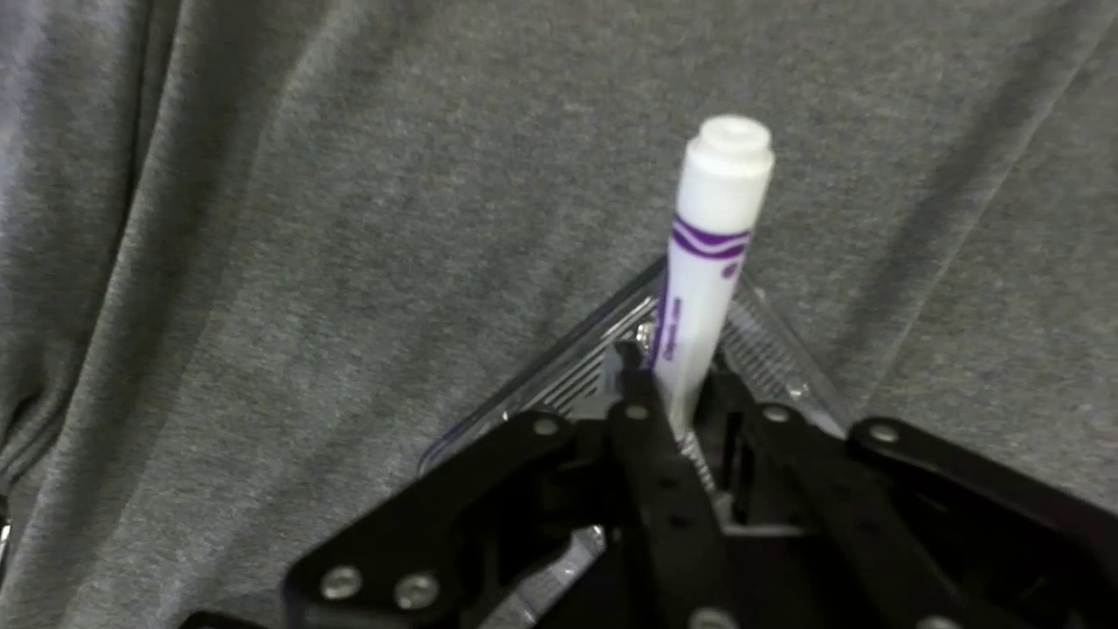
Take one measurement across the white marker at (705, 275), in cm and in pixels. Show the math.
Physical span ≈ 1.4 cm
Endpoints: (667, 265), (735, 284)
Span in pixels = √((735 − 667)² + (284 − 265)²) = 71 px
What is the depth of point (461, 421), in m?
0.24
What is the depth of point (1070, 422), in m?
0.24
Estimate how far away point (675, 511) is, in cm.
9.1
